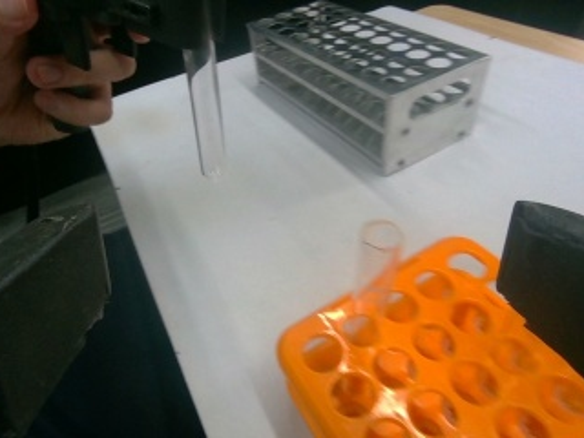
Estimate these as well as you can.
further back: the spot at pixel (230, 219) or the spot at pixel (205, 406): The spot at pixel (230, 219).
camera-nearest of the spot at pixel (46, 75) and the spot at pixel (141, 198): The spot at pixel (46, 75).
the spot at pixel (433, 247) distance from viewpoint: 8.6 inches.
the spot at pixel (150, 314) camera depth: 13.6 inches.
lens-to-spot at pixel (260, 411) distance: 8.3 inches.
